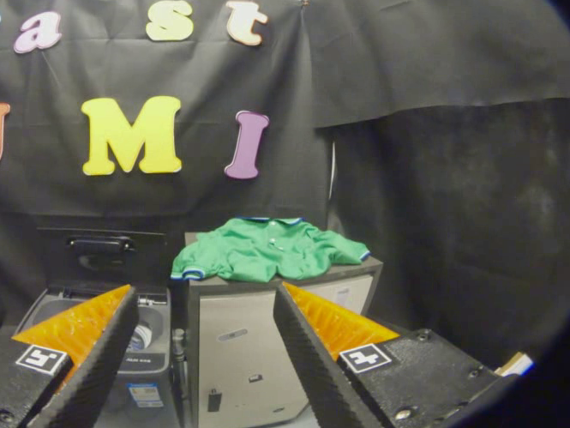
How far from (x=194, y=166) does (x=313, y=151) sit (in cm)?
52.2

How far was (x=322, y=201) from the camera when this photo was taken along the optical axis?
125.2cm

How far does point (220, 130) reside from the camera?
984mm

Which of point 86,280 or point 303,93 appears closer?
point 86,280

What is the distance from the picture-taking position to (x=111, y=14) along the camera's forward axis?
0.64 metres

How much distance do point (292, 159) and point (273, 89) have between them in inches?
13.61

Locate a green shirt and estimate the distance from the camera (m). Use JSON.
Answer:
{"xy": [267, 248], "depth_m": 0.578}

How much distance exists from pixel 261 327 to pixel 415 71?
34.79 inches

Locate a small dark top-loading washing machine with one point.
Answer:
(142,391)

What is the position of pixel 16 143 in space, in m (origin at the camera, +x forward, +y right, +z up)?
(0.612, -0.957, 0.270)

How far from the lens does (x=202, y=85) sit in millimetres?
897

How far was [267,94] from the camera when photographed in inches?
40.55

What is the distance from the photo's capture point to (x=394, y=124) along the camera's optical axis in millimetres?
879

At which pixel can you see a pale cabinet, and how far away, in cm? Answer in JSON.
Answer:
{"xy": [244, 363], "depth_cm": 55.1}

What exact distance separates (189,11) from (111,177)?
87.2cm

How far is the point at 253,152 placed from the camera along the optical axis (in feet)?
3.50

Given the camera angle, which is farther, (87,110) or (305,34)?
(305,34)

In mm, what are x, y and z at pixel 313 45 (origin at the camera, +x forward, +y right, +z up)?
(1032, 188, 854)

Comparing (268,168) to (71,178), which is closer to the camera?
(71,178)

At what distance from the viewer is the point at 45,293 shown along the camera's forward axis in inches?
21.77
